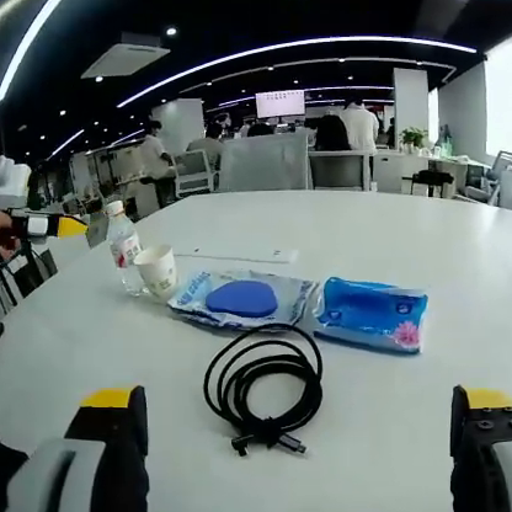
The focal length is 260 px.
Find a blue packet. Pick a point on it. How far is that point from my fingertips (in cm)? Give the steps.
Where the fingertips would meet: pixel (312, 381), depth ≈ 12.8 cm
Blue packet: pixel (372, 313), depth ≈ 31.8 cm
Forward = object depth − fingertip depth = 31.8 − 12.8 = 19.0 cm
Right of the fingertips ≈ 9.2 cm
Down from the fingertips ≈ -0.7 cm
Straight-line distance = √(forward² + right² + down²) = √(19.0² + 9.2² + (-0.7)²) = 21.1 cm
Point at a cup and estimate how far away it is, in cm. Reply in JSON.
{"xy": [159, 270], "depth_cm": 39.0}
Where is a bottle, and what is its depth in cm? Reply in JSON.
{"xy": [124, 248], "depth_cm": 39.6}
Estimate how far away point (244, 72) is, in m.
4.100
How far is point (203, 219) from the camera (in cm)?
84.7
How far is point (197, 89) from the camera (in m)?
4.650
